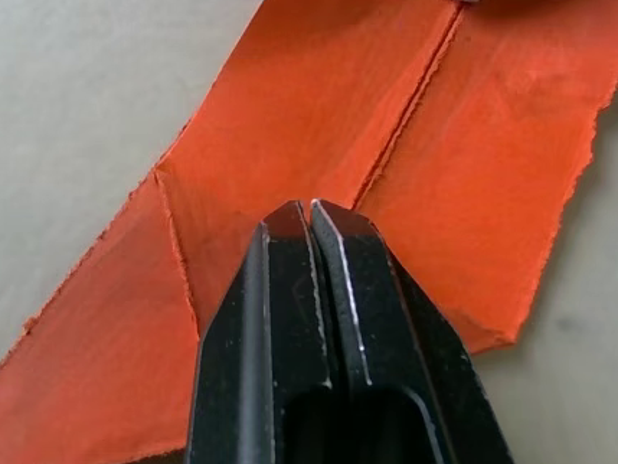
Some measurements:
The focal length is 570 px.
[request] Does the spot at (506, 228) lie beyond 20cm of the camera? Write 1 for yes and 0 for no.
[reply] 0
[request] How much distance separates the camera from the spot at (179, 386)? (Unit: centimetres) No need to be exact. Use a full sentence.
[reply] In camera coordinates, the spot at (179, 386) has a depth of 9cm.
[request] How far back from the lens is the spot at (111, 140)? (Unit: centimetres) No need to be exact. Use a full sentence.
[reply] The distance between the lens and the spot at (111, 140) is 12cm.
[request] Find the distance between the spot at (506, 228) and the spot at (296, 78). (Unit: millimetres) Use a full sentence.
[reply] The distance separating the spot at (506, 228) and the spot at (296, 78) is roughly 52mm.
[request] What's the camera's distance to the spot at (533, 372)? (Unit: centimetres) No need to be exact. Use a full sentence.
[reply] The range from the camera to the spot at (533, 372) is 10cm.
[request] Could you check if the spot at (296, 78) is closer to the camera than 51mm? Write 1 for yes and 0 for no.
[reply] 0
